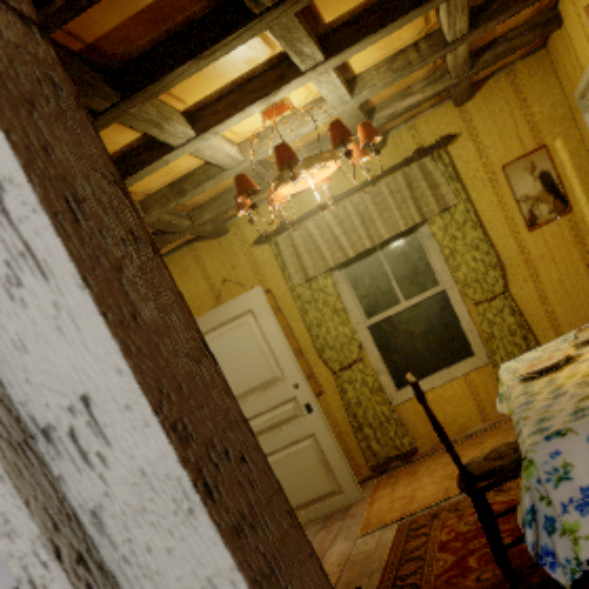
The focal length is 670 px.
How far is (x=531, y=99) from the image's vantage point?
20.4ft

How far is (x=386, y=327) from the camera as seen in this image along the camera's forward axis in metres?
6.69

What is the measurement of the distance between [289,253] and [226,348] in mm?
1157

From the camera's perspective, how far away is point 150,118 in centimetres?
383

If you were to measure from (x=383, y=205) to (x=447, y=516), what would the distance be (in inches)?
122

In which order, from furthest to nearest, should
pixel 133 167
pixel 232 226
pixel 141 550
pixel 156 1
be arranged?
1. pixel 232 226
2. pixel 133 167
3. pixel 156 1
4. pixel 141 550

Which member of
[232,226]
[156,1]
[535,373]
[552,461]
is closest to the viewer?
[552,461]

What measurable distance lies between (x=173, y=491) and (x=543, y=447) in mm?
1403

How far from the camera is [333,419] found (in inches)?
266

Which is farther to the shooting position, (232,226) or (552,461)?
(232,226)

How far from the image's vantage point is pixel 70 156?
875 millimetres

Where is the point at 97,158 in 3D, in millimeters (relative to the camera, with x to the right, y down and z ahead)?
(-238, -157, 941)

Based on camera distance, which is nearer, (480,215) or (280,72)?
(280,72)

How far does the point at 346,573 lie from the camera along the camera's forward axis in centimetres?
419

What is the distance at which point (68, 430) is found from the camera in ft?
2.49

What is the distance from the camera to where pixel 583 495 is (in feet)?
5.68

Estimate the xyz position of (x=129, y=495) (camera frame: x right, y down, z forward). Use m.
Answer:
(-0.18, 0.22, 0.74)

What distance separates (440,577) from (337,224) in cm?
385

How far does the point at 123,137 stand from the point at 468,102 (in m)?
3.43

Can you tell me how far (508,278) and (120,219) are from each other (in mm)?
5824

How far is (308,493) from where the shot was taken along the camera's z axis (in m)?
5.95

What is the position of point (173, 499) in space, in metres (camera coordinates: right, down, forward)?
(-0.13, 0.23, 0.73)

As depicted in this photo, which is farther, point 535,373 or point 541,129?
point 541,129
